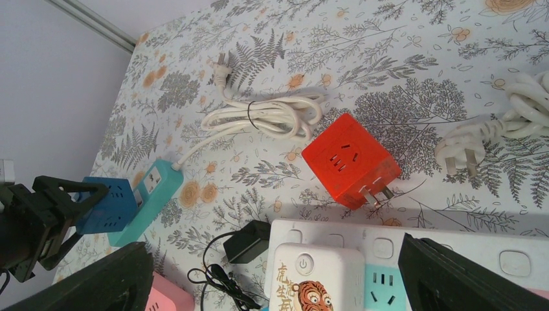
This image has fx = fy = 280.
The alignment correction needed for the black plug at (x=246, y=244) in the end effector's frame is 3.7 cm left and 13.8 cm down.
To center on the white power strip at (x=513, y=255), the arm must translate right.
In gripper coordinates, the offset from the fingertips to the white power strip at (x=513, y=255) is 15.5 cm right, 6.6 cm down and 7.1 cm forward.
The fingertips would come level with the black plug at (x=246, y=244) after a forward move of 15.5 cm.
